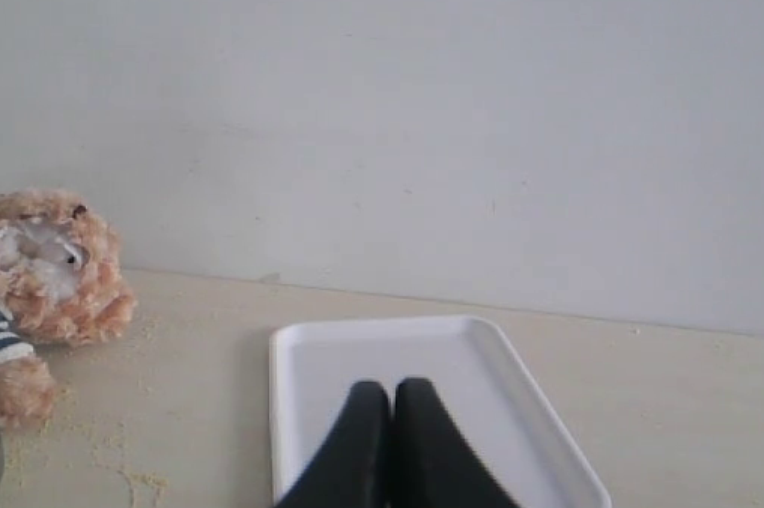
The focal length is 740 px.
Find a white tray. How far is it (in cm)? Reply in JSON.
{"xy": [498, 408], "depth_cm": 54.7}
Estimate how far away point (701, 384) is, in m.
0.60
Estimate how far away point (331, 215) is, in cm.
69.1
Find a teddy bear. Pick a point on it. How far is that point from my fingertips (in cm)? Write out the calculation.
Where the fingertips would meet: at (393, 431), depth ≈ 12.0 cm
Teddy bear: at (27, 274), depth ≈ 54.7 cm
Forward = object depth − fingertip depth = 54.7 − 12.0 = 42.7 cm
Right of the fingertips ≈ -27.0 cm
Down from the fingertips ≈ -0.3 cm
Straight-line distance = √(forward² + right² + down²) = √(42.7² + (-27.0)² + (-0.3)²) = 50.5 cm
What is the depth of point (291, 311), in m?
0.68
